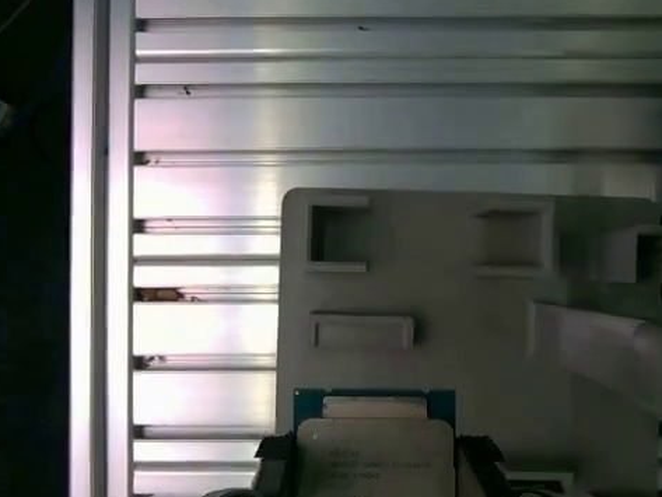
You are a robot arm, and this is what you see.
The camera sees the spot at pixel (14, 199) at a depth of 113.8 centimeters.
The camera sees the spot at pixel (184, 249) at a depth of 32.4 centimeters.
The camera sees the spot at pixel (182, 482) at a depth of 32.2 centimeters.
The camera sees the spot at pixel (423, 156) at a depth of 32.2 centimeters.
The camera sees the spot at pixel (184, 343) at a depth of 32.3 centimeters.
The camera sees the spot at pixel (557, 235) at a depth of 31.3 centimeters.
